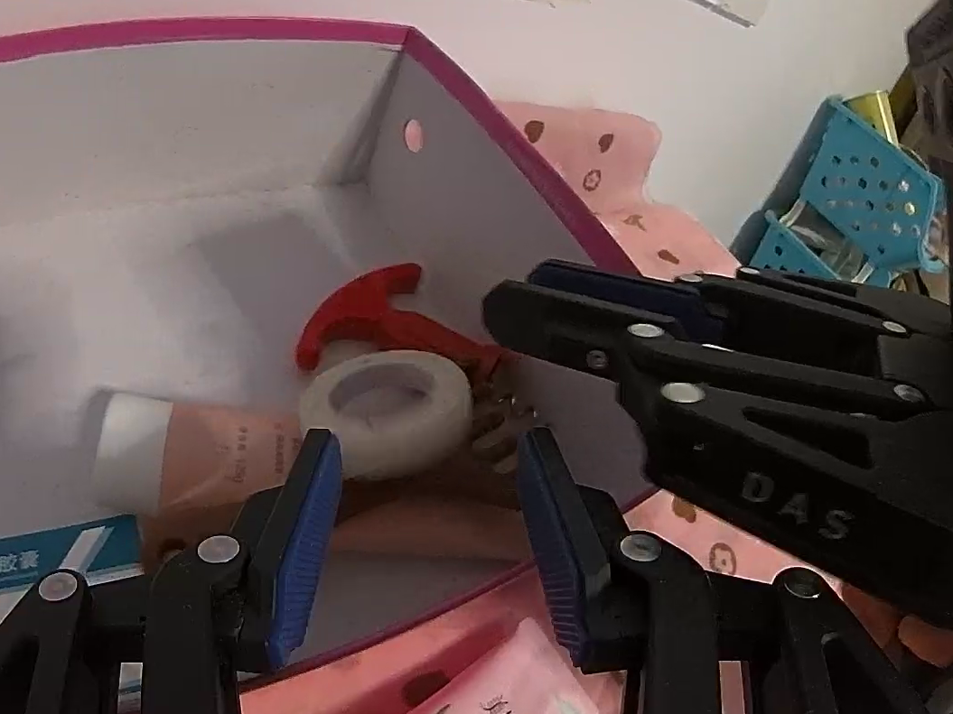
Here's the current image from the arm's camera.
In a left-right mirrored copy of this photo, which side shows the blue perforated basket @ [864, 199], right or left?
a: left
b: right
a: left

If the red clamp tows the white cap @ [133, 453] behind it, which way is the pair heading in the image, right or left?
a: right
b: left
a: right

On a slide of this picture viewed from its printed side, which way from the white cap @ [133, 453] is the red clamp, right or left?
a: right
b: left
a: right

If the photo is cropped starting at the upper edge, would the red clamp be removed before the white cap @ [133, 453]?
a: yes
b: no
a: yes

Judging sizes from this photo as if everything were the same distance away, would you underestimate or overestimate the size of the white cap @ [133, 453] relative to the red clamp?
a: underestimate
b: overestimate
b: overestimate

